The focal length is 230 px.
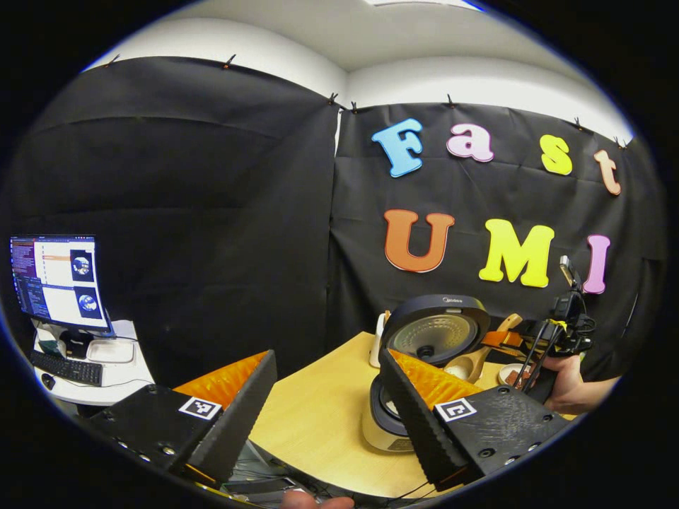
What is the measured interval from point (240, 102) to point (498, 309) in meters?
1.518

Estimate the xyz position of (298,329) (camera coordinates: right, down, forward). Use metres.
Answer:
(-0.213, 0.444, 1.111)

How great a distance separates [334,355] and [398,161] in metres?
1.052

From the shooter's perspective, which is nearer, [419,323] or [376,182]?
[419,323]

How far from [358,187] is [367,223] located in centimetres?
22.5

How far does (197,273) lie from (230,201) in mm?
338

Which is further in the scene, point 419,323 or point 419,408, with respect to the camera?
point 419,323

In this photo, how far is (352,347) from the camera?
805 mm

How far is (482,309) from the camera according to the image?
34.7 centimetres

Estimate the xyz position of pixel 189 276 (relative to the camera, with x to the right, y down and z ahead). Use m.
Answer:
(-0.555, 0.089, 0.699)

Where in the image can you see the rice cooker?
[395, 417]

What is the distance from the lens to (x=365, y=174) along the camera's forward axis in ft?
3.717

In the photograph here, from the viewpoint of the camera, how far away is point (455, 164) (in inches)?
35.41

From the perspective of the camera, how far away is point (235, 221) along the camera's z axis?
818 mm

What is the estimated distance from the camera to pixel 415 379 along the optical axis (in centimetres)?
10.1

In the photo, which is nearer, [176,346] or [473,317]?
[473,317]

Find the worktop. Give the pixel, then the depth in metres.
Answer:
(317, 417), 0.415 metres

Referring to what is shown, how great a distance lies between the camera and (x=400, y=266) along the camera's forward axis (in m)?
1.064

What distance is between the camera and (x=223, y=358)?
811 millimetres
